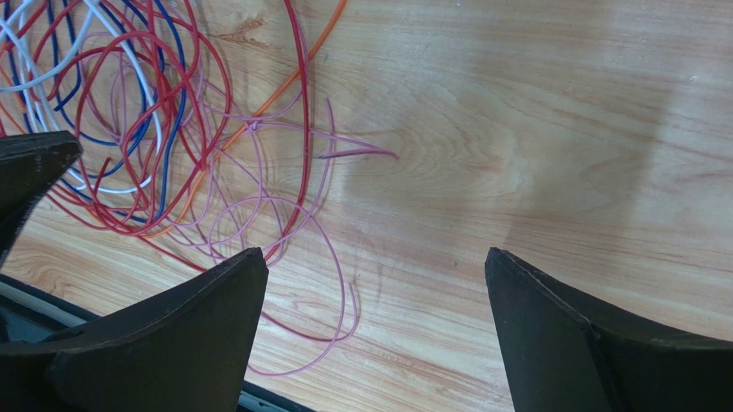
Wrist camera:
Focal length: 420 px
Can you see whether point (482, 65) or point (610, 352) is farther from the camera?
point (482, 65)
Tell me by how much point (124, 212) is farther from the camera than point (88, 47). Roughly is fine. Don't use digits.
four centimetres
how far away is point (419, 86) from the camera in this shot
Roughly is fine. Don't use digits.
fifteen centimetres
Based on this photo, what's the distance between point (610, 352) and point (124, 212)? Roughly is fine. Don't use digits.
twenty-five centimetres
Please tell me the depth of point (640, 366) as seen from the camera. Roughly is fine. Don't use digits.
six centimetres
